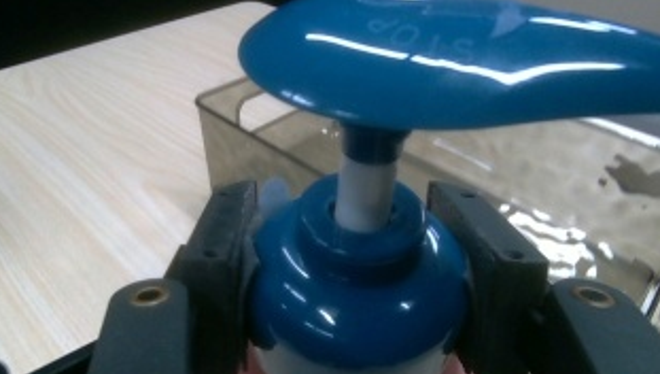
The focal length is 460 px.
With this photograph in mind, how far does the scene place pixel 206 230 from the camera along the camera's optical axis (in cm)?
7.9

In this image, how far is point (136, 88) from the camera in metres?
0.45

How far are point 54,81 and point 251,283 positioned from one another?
473mm

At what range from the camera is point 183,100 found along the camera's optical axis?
43.1 centimetres

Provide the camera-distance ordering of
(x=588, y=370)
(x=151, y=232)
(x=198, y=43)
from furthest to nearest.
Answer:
(x=198, y=43) > (x=151, y=232) > (x=588, y=370)

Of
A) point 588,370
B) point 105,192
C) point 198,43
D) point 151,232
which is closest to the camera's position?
point 588,370

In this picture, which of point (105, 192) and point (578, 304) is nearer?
point (578, 304)

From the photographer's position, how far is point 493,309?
2.92 inches

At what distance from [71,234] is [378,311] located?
28.3cm

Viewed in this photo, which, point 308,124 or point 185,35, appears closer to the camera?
point 308,124

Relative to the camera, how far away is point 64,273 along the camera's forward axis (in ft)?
0.88

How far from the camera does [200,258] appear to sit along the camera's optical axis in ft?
0.23

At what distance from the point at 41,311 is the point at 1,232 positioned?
0.264 feet

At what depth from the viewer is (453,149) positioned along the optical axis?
35.6cm

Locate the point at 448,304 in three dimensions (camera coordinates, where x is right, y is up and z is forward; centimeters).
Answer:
(1.9, -1.8, 7.4)

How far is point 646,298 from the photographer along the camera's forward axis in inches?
10.91

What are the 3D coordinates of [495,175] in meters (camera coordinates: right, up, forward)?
(0.119, 0.009, 0.342)

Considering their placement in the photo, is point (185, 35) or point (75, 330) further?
point (185, 35)

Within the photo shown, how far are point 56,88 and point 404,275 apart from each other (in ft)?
1.56

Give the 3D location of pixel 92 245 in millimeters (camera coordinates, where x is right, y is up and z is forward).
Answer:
(-152, -37, 285)

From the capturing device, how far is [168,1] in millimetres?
1222

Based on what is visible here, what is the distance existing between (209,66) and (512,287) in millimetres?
469

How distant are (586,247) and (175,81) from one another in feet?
1.27
